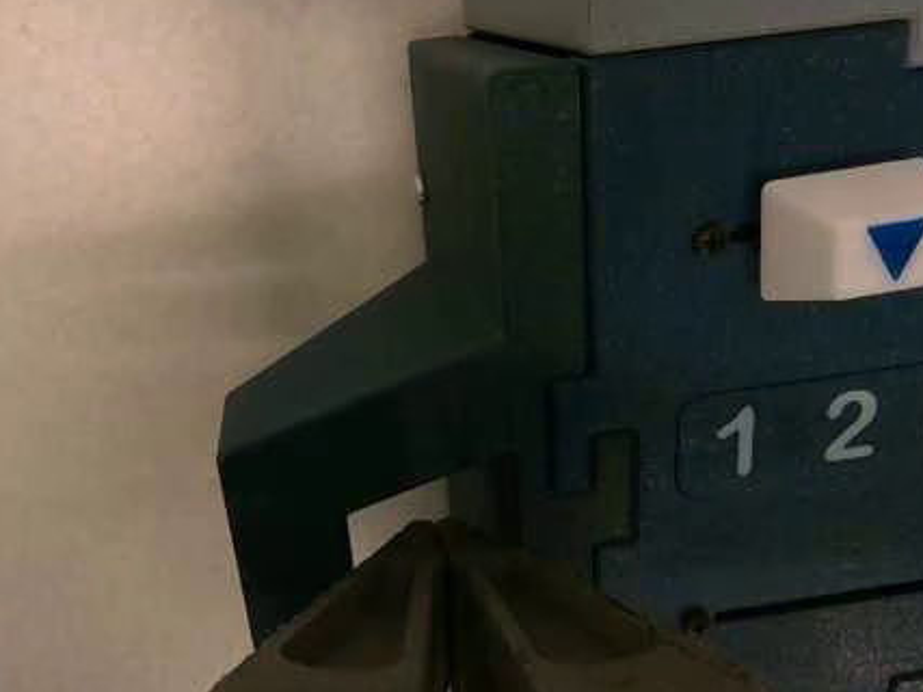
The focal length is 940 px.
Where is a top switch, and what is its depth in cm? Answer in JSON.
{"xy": [861, 223], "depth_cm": 9.0}
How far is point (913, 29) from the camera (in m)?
0.09
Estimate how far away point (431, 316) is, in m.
0.12
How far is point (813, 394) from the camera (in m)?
0.11
